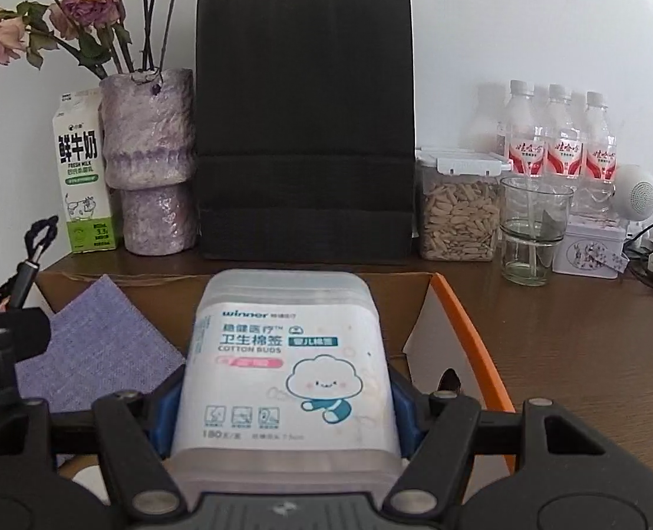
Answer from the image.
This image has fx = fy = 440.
Which is closer: the point at <432, 386>, the point at <302, 217>?
a: the point at <432, 386>
b: the point at <302, 217>

a

Which is closer: the point at <619, 391>, the point at <150, 66>?
a: the point at <150, 66>
b: the point at <619, 391>

b

Which is closer: the point at <86, 305>, the point at <322, 523>?
a: the point at <322, 523>
b: the point at <86, 305>

a

Could you estimate how far the point at <614, 363> is from the camera?
a: 166 millimeters
b: 310 millimeters

b

